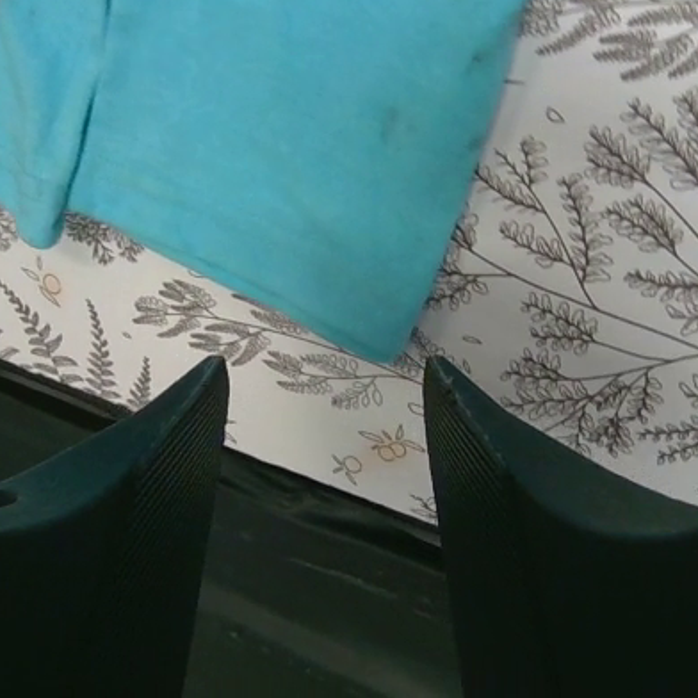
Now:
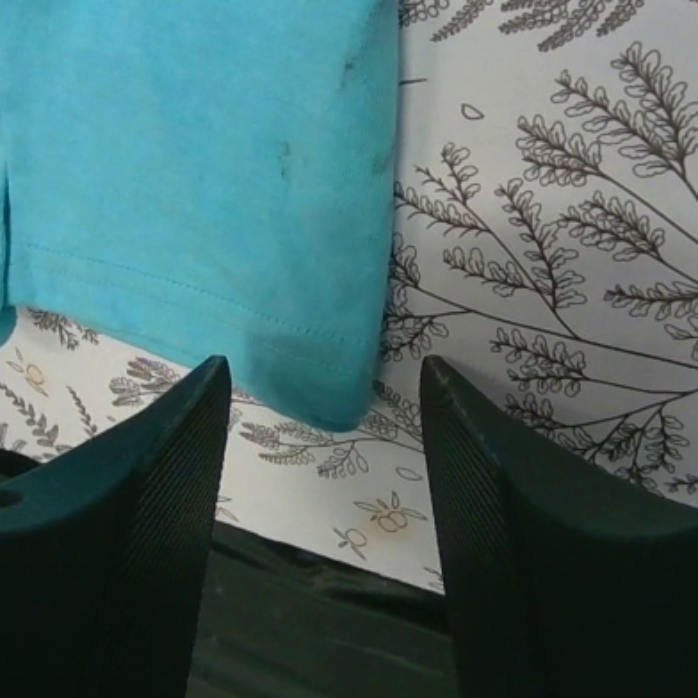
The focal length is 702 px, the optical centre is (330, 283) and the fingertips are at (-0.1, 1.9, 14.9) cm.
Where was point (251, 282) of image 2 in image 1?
[328, 223]
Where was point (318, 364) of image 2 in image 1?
[370, 303]
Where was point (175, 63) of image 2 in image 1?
[304, 24]
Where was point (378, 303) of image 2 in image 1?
[438, 258]
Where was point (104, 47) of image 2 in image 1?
out of view
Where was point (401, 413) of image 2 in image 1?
[426, 355]
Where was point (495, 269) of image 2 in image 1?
[541, 244]
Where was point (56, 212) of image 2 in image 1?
[138, 132]
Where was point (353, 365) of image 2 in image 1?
[402, 308]
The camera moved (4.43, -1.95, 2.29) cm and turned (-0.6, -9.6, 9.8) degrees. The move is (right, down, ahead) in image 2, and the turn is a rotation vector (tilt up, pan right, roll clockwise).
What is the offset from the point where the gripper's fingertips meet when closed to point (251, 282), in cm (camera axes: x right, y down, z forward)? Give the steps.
Match in image 1: (328, 223)
Lens distortion: small
Corrected for the turn = (328, 223) rotated by (0.6, 9.6, -9.8) degrees = (435, 206)
Disparity in x = 435 − 251 = 184 px
Pixels from centre = 435 − 330 = 105 px
Depth = (focal length × move right − pixels from centre × move ahead) / disparity = (702 × 4.43 − 105 × 2.29) / 184 = (3109.86 − 240.45) / 184 = 2869.41 / 184 = 15.6 cm
Right of the camera = (x − centre x) × depth / focal length = (251 − 330) × 15.6 / 702 = -1.8 cm
Down from the camera = (y − centre y) × depth / focal length = (282 − 283) × 15.6 / 702 = 0.0 cm
From the fingertips = (right, down, depth) − fingertips = (-1.8, 0.0, 15.6) − (-0.1, 1.9, 14.9) = (-1.7, -1.9, 0.7) cm
Would the fingertips close on that exact spot? no
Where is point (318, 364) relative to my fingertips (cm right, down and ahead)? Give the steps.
Match in image 1: (370, 303)
Lens distortion: small
Corrected for the turn = (370, 303) rotated by (0.6, 9.6, -9.8) degrees = (492, 279)
Disparity in x = 492 − 318 = 174 px
Pixels from centre = 492 − 330 = 162 px
Depth = (focal length × move right − pixels from centre × move ahead) / disparity = (702 × 4.43 − 162 × 2.29) / 174 = (3109.86 − 370.98) / 174 = 2738.88 / 174 = 15.7 cm
Right of the camera = (x − centre x) × depth / focal length = (318 − 330) × 15.7 / 702 = -0.3 cm
Down from the camera = (y − centre y) × depth / focal length = (364 − 283) × 15.7 / 702 = 1.8 cm
From the fingertips = (right, down, depth) − fingertips = (-0.3, 1.8, 15.7) − (-0.1, 1.9, 14.9) = (-0.2, -0.1, 0.8) cm
Would the fingertips close on that exact spot? maybe
